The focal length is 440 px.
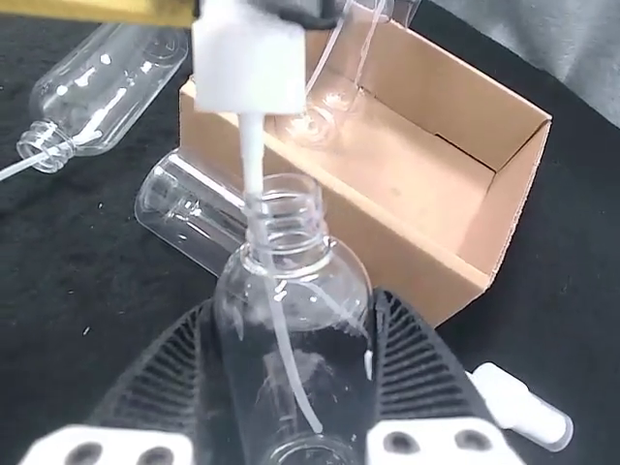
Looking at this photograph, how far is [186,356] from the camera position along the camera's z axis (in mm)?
109

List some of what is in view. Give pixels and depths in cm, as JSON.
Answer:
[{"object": "bottle", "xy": [292, 387], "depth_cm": 11.7}]

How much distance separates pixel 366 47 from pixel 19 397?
0.260 m

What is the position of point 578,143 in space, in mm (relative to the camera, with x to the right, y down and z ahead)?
(217, -67, 349)

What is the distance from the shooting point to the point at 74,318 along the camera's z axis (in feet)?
0.591

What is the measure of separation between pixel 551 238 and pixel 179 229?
0.745 feet

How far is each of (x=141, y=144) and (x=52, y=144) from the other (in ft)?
0.152

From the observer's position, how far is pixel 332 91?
0.294 meters

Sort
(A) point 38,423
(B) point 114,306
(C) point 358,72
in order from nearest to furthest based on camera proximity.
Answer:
(A) point 38,423 → (B) point 114,306 → (C) point 358,72

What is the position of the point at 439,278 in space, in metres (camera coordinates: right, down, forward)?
(0.058, 0.022, 0.188)

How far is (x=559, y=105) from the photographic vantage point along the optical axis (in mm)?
376

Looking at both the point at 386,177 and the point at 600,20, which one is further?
the point at 600,20

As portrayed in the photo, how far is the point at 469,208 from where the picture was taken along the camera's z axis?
27.6cm

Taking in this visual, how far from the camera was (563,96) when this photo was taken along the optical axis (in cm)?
38.7

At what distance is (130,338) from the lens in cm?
18.1

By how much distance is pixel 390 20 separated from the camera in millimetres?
271

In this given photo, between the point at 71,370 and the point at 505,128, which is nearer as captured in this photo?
the point at 71,370

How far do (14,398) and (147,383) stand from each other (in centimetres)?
9.9
